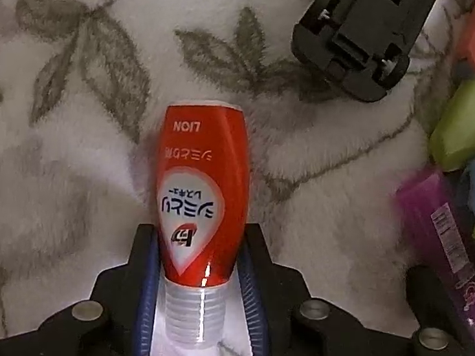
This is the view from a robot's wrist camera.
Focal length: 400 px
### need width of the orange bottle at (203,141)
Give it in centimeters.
Around 2.4 cm

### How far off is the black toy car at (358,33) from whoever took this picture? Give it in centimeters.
Around 10.4 cm

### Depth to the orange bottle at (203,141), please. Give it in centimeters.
Around 10.7 cm

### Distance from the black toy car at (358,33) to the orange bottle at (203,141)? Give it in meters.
Around 0.054 m

